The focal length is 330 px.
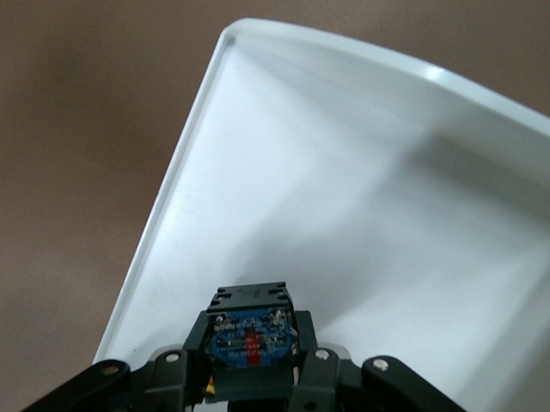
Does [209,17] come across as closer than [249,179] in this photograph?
No

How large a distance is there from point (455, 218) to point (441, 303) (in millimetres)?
54

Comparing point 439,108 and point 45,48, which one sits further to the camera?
point 45,48

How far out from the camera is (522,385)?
0.697 feet

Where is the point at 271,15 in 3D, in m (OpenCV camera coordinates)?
(-0.005, -0.165, 0.282)

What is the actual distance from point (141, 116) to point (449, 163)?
255 millimetres

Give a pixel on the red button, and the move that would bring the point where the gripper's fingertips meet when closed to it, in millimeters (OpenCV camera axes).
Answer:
[248, 338], offset (0, -8, -32)

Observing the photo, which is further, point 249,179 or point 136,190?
point 136,190

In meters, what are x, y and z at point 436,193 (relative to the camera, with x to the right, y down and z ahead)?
(0.097, -0.008, 0.201)

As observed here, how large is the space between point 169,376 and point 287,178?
126mm

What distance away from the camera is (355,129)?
19.0cm

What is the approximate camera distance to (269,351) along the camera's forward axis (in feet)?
0.426

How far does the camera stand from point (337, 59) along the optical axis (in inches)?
4.92

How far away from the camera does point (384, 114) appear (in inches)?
7.10

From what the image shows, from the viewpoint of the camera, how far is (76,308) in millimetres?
340

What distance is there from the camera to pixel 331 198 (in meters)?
0.202

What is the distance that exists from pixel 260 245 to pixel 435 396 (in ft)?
0.425

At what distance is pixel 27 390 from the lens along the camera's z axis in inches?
14.27
